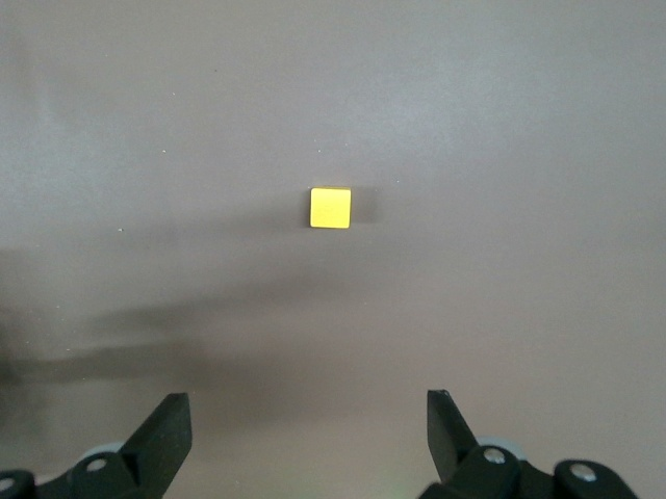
**Estimate the distance between the camera and the spot at (149, 402). (Unit: inches)**
25.4

**How far into the scene is the spot at (486, 337), counting from the camera? (Unit: inches)**
23.5

**How far away does the spot at (168, 197) sit from the point where this was shot? (Unit: inches)**
22.3

**distance camera the spot at (15, 371)
(Unit: inches)**
25.3

**How far does the camera sit from the spot at (534, 457)? (Unit: inches)**
25.4

**Report the depth value at the spot at (506, 397). (Unit: inches)**
24.4

**How far away does the spot at (494, 347) sit from the point where this was shot? (Unit: inches)**
23.7

